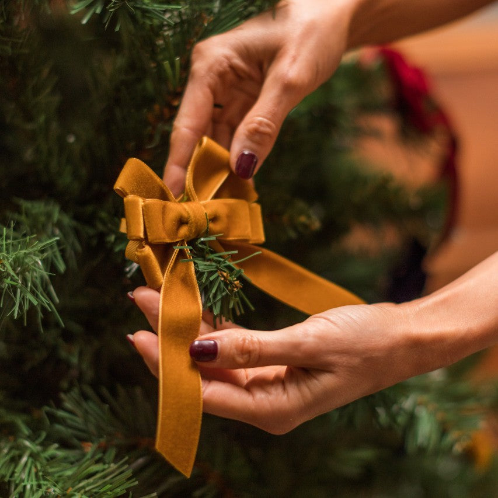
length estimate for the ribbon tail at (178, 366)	11.2 cm
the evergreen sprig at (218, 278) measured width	3.6 cm
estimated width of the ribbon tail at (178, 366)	1.9 cm
